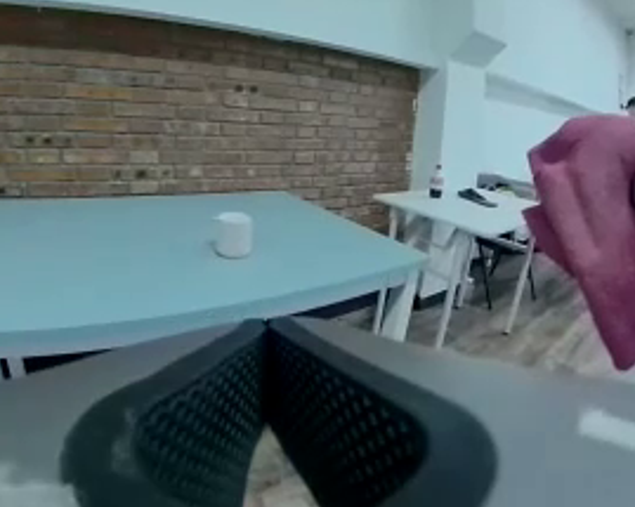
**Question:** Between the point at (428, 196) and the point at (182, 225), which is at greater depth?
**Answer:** point at (428, 196)

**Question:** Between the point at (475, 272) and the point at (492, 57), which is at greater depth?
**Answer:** point at (475, 272)

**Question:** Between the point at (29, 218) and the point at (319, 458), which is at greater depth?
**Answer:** point at (29, 218)

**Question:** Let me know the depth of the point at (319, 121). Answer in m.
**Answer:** 1.51

